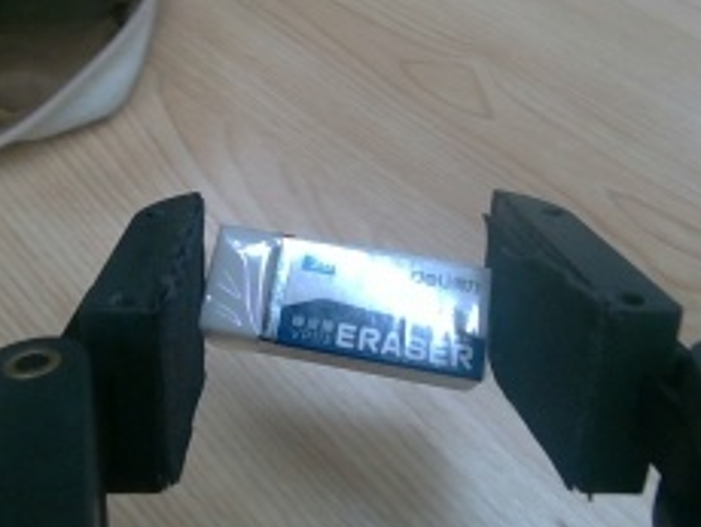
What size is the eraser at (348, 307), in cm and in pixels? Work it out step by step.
True size ≈ 3.6 cm
Edges: (209, 284), (486, 330)
Size in the image = √((486 − 209)² + (330 − 284)²) = 281 px
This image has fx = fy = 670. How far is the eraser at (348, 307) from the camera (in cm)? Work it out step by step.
Depth = focal length × true size ÷ size in the image = 670 × 3.6 ÷ 281 = 8.6 cm
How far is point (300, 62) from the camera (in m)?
0.200
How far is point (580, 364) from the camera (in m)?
0.073
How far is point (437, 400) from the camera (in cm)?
15.0
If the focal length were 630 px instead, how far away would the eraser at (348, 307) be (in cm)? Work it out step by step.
Depth = focal length × true size ÷ size in the image = 630 × 3.6 ÷ 281 = 8.1 cm
